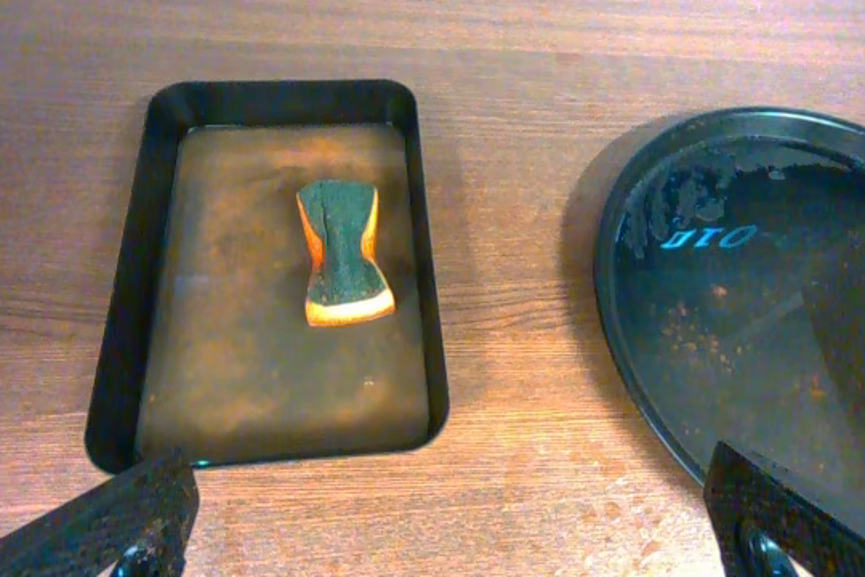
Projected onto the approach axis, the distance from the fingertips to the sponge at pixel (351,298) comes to 20.9 cm.
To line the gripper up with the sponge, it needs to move 6.2 cm to the left.
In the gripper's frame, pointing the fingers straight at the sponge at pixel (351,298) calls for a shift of 6.2 cm to the left and 7.1 cm down.
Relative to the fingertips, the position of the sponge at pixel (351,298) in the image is higher.
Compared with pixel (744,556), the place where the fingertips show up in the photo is higher.
